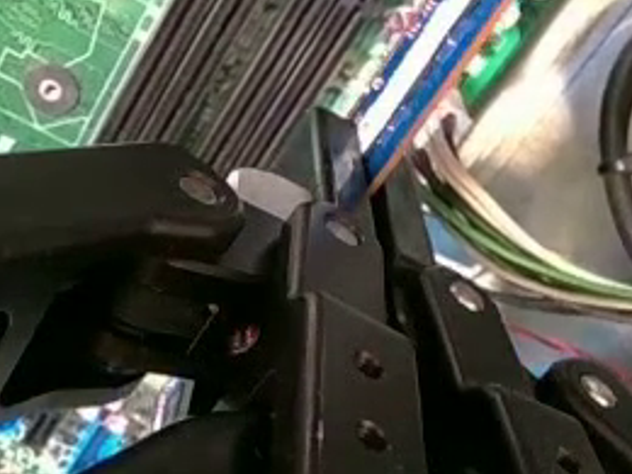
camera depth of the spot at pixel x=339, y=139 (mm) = 149
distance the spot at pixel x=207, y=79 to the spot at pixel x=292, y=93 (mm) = 18
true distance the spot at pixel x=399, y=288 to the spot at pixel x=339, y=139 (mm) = 30
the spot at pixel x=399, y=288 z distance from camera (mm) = 131
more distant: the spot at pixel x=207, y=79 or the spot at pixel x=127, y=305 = spot at pixel x=207, y=79
